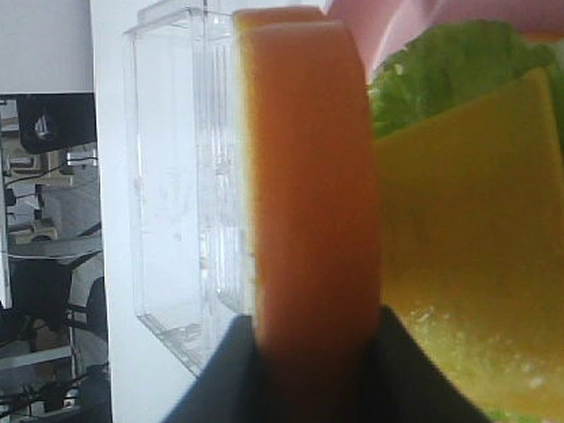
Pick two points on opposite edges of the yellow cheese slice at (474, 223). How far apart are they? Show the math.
Physical span ~ 7.8 cm
Endpoints: (466, 104), (488, 408)
Span in pixels = sqrt((488 - 466)**2 + (408 - 104)**2) = 305 px
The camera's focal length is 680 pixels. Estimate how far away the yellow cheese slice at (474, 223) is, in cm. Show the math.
Depth = focal length * physical span / span in pixels = 680 * 7.8 / 305 = 17.4 cm
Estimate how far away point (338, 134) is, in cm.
9.7
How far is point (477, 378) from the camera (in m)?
0.173
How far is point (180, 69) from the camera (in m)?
0.455
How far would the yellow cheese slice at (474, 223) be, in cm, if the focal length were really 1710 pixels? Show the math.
Depth = focal length * physical span / span in pixels = 1710 * 7.8 / 305 = 43.7 cm
